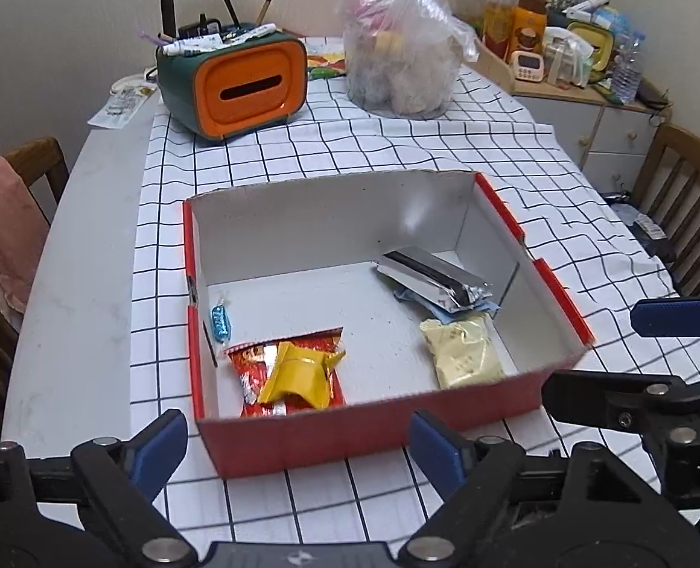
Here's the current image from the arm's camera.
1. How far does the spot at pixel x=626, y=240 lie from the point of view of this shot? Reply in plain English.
The z-distance from the camera to the spot at pixel x=626, y=240 is 54.4 centimeters.
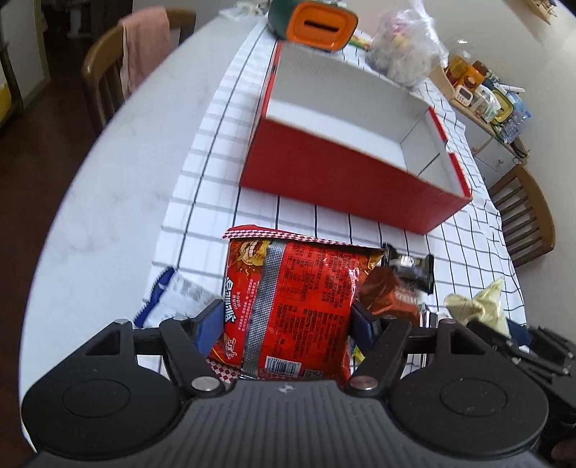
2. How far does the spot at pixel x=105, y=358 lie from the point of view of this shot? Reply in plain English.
The z-distance from the camera to the spot at pixel x=105, y=358 is 6.1 centimeters.
